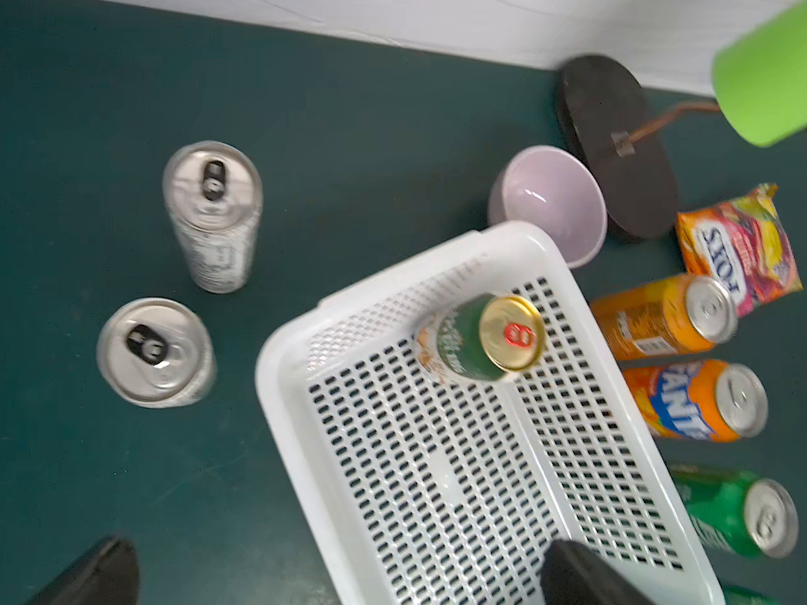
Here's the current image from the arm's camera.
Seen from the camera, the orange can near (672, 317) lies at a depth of 369 millimetres.
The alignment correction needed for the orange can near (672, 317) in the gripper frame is 282 millimetres right and 78 millimetres down.
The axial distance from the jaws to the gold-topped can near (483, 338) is 204 millimetres.
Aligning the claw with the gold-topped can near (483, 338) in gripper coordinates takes 100 millimetres right and 61 millimetres down.
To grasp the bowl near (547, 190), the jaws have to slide right.
